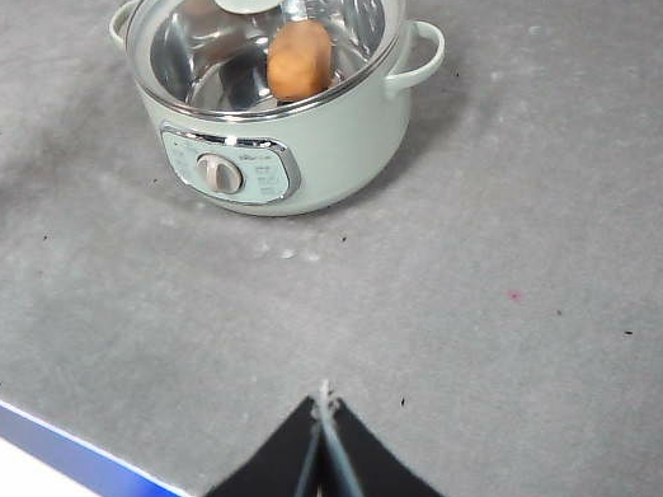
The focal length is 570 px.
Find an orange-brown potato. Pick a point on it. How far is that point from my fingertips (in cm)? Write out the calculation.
Where the fingertips would meet: at (327, 408), depth ≈ 13.4 cm
Orange-brown potato: at (299, 60), depth ≈ 50.9 cm
Ahead = object depth - fingertip depth = 50.9 - 13.4 = 37.5 cm
Right of the fingertips ≈ -2.5 cm
Down from the fingertips ≈ -23.7 cm
Straight-line distance = sqrt(ahead^2 + right^2 + down^2) = sqrt(37.5^2 + (-2.5)^2 + (-23.7)^2) = 44.4 cm
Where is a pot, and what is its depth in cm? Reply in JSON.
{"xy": [281, 129], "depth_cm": 43.5}
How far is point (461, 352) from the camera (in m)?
0.460
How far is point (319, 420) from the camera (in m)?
0.115
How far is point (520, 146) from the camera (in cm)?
55.7
